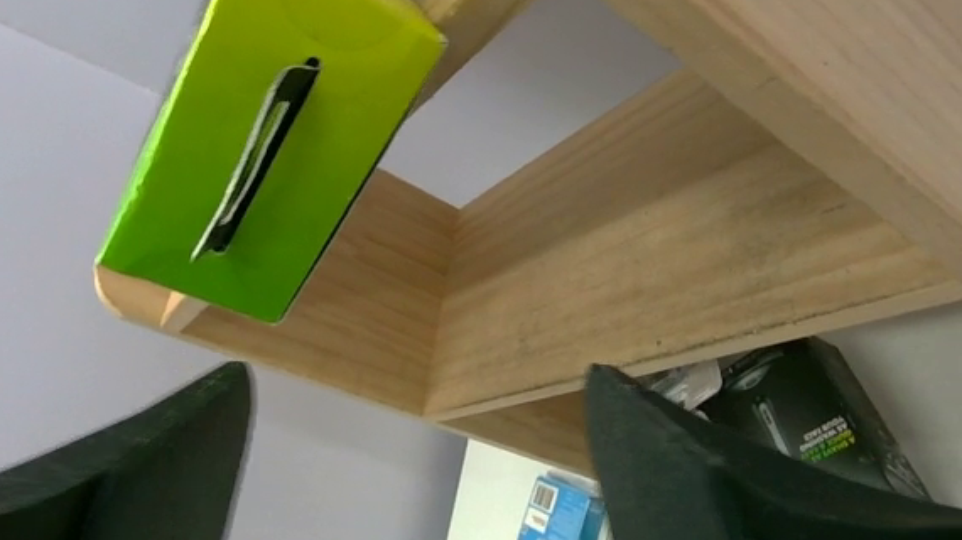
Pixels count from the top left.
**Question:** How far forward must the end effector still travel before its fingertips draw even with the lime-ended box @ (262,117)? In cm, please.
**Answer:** 5.5

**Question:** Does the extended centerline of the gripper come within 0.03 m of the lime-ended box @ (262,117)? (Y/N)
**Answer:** N

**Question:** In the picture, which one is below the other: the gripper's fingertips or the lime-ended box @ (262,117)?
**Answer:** the gripper's fingertips

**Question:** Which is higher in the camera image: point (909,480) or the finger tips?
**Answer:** the finger tips

